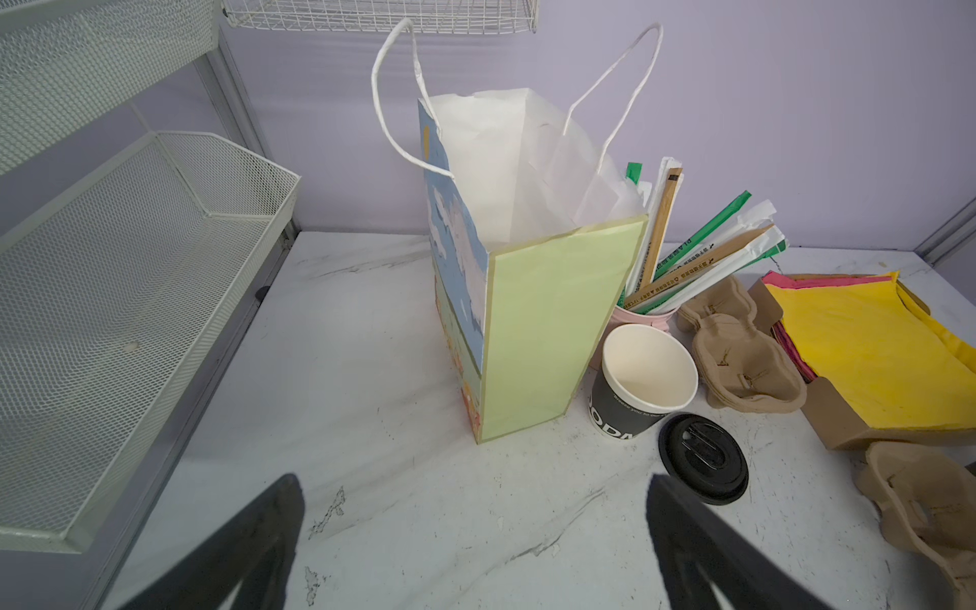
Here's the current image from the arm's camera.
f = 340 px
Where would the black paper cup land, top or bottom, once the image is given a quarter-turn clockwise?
Bottom.
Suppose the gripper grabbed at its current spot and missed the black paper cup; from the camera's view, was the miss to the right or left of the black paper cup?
Left.
